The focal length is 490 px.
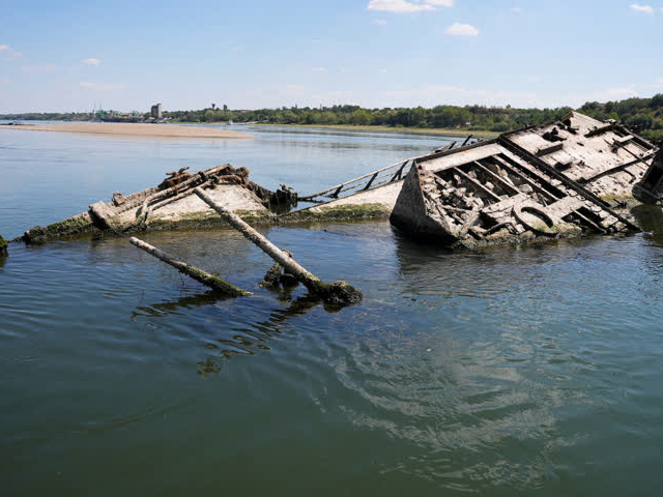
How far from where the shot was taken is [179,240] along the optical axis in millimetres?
13379

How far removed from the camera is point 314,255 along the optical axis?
12329mm

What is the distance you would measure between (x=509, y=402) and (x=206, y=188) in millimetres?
12510

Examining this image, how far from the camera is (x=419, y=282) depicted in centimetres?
990

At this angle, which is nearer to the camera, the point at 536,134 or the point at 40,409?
the point at 40,409

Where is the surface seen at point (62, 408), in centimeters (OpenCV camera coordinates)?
(-281, 167, 522)

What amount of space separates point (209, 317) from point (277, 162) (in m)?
31.3

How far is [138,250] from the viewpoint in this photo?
12.1 m

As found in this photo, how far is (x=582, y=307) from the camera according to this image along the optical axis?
8.59 meters

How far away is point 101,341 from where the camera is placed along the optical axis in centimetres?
681

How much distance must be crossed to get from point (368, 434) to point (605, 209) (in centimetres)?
1305

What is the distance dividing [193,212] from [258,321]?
8.29 meters

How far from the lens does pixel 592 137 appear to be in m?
20.2

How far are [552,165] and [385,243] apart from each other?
24.4 ft

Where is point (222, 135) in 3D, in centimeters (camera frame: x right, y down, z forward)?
(-1691, -1757, 7690)

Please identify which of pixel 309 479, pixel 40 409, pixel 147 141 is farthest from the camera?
pixel 147 141

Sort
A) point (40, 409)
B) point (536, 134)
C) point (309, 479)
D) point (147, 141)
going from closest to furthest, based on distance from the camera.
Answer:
1. point (309, 479)
2. point (40, 409)
3. point (536, 134)
4. point (147, 141)

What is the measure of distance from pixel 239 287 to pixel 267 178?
62.9 ft

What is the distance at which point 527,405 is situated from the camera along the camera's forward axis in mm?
5505

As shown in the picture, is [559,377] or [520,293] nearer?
[559,377]

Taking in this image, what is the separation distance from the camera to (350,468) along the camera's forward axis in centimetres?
450

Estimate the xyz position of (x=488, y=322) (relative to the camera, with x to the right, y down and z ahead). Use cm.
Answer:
(250, 118, 783)

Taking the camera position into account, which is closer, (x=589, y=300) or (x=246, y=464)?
(x=246, y=464)
